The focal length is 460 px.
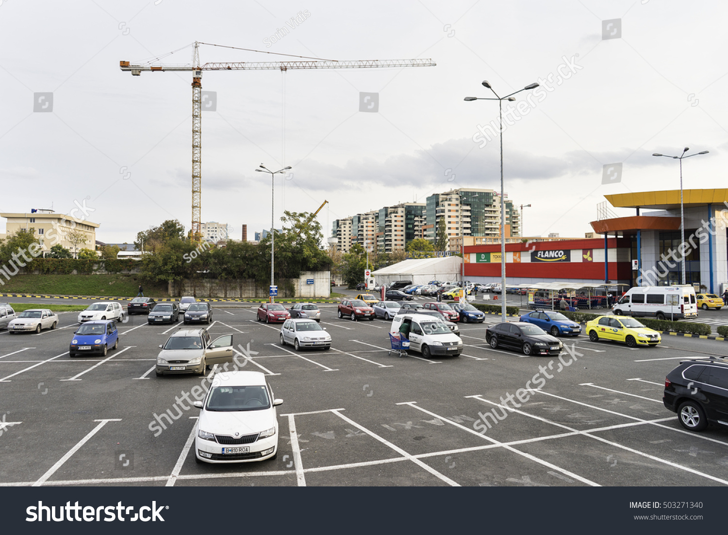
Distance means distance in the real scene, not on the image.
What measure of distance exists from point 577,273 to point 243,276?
43451 millimetres

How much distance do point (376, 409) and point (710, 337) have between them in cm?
2348

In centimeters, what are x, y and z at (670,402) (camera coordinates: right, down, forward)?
(712, 312, 1065)

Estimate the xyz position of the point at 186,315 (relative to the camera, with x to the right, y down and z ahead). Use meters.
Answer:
(-11.83, 3.16, 30.53)

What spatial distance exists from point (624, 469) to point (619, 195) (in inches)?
1931

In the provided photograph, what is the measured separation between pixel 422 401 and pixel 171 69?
82.7 metres

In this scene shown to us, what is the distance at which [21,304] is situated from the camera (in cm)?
4212

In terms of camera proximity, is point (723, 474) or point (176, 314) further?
point (176, 314)

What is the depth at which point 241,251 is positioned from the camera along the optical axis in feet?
198

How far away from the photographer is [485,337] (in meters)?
26.2

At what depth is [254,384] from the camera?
9.66 meters

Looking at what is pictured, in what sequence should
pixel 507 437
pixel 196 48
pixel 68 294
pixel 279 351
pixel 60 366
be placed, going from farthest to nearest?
1. pixel 196 48
2. pixel 68 294
3. pixel 279 351
4. pixel 60 366
5. pixel 507 437

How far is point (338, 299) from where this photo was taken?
60000 millimetres

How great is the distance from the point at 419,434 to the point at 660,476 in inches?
172

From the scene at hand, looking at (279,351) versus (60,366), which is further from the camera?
(279,351)

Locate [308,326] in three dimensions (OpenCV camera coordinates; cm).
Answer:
(-264, 282, 2203)

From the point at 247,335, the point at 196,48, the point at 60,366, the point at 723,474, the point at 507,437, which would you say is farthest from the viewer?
the point at 196,48

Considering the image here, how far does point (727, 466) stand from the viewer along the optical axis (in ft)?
27.1

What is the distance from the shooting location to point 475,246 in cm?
7825

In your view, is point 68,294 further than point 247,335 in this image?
Yes

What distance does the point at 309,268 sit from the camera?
6244 cm

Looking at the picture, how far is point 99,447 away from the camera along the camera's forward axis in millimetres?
8977

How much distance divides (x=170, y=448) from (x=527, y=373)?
1230 cm
